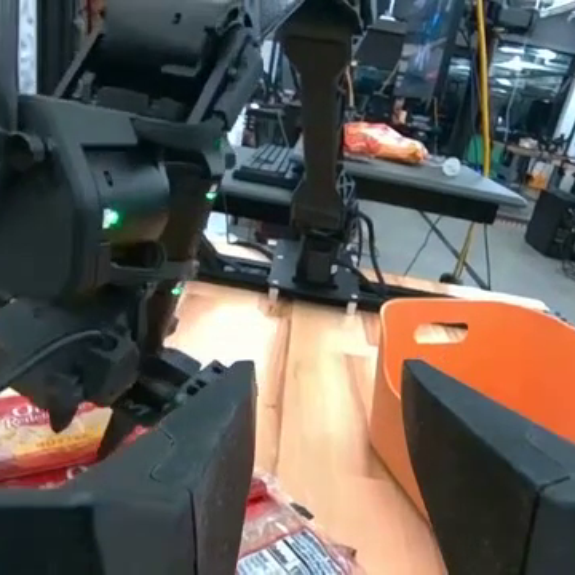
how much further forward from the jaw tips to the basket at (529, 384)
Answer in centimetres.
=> 33.0 cm
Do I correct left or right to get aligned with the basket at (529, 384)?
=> right
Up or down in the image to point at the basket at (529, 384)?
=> down
